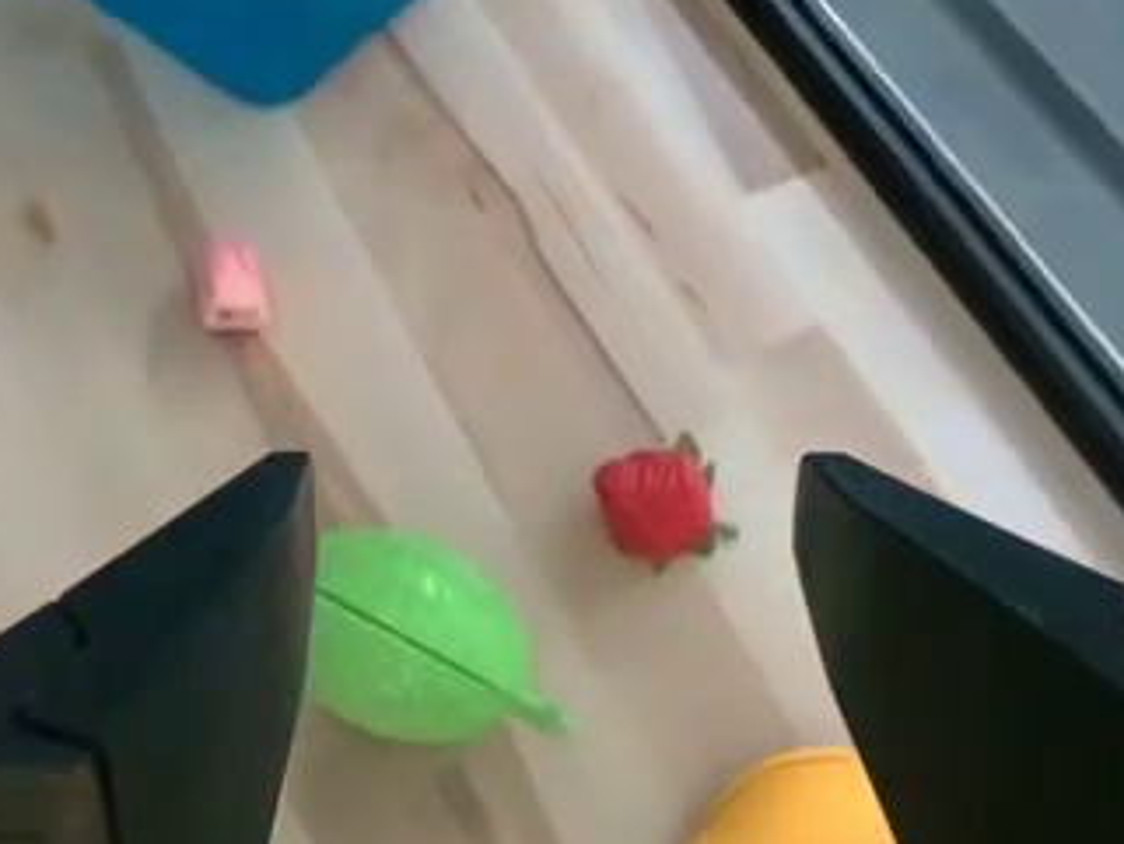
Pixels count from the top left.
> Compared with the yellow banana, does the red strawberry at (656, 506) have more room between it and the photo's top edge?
No.
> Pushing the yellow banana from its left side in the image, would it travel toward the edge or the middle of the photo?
The edge.
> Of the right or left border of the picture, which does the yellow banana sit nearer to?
Right.
